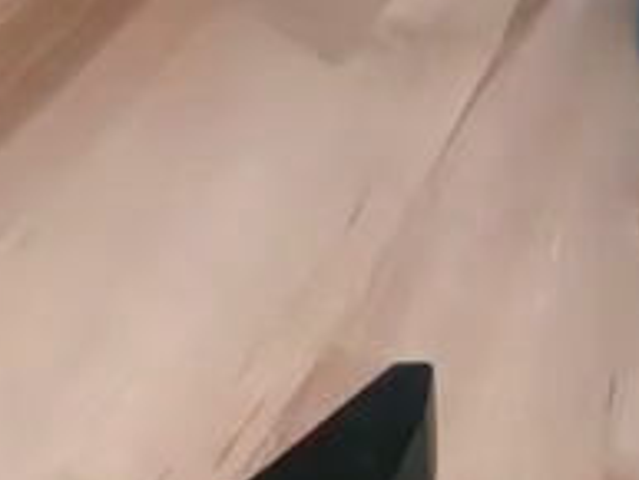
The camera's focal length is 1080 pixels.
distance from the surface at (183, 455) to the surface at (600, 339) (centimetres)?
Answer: 14.6 cm
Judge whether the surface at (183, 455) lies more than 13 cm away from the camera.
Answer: Yes
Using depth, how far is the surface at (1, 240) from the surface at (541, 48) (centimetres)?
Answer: 22.8 cm
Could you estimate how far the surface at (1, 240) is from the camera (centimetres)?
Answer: 31.1 cm
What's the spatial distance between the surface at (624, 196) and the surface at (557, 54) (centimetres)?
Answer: 7.2 cm
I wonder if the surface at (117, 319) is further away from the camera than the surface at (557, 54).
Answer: No
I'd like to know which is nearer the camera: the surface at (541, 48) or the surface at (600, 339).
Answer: The surface at (600, 339)
